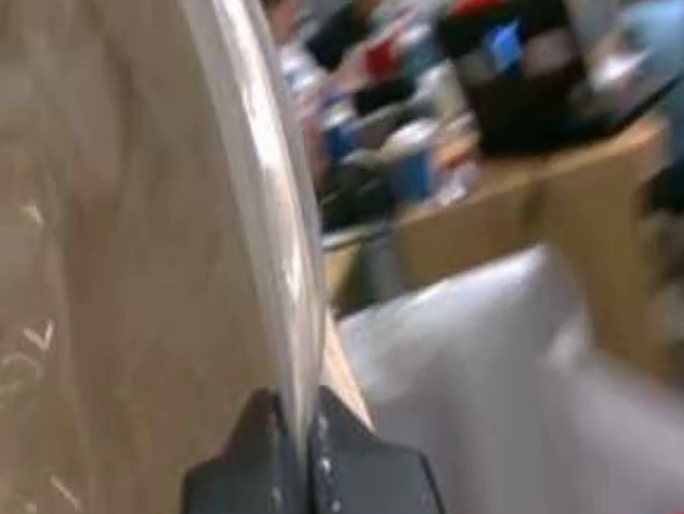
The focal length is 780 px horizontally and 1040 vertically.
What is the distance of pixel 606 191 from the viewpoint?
5.804 ft

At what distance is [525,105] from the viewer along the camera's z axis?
1932 millimetres

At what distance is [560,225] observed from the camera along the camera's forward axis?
1798 millimetres

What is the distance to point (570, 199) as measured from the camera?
70.12 inches

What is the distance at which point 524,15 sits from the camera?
188.5 centimetres
